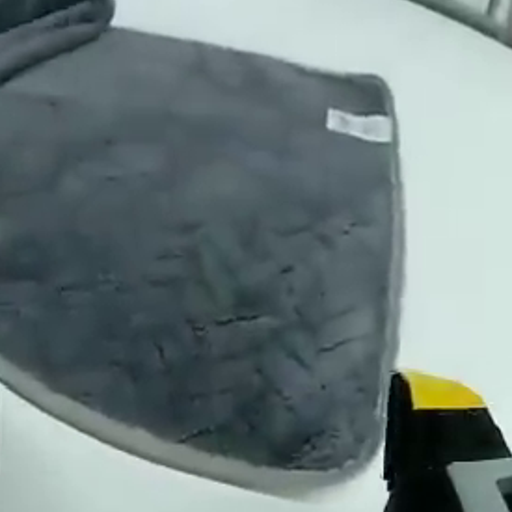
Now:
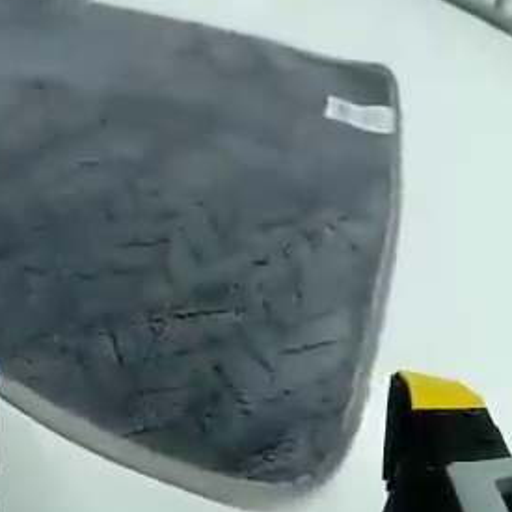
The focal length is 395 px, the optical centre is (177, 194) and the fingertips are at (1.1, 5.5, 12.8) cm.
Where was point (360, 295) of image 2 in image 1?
[378, 292]
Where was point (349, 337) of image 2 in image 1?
[373, 332]
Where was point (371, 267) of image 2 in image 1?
[384, 266]
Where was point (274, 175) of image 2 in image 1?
[286, 185]
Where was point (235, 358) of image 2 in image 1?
[275, 359]
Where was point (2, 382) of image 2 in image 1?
[48, 396]
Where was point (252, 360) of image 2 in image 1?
[290, 359]
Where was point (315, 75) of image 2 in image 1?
[314, 88]
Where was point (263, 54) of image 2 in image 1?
[262, 70]
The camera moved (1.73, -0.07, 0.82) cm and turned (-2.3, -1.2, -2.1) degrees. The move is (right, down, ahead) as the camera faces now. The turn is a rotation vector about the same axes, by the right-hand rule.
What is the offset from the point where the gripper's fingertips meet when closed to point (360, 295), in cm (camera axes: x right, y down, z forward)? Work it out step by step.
Match in image 1: (378, 292)
Lens distortion: too large to triangulate
Depth by eye ≈ 16.5 cm
Right of the camera ≈ 8.4 cm
Down from the camera ≈ 4.7 cm
From the fingertips = (right, down, depth) − fingertips = (8.4, 4.7, 16.5) − (1.1, 5.5, 12.8) = (7.3, -0.8, 3.7) cm
Between the fingers? no
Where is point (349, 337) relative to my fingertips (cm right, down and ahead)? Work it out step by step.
Match in image 1: (373, 332)
Lens distortion: too large to triangulate
Depth by eye ≈ 15.1 cm
Right of the camera ≈ 7.4 cm
Down from the camera ≈ 6.2 cm
From the fingertips = (right, down, depth) − fingertips = (7.4, 6.2, 15.1) − (1.1, 5.5, 12.8) = (6.3, 0.7, 2.3) cm
Between the fingers? no
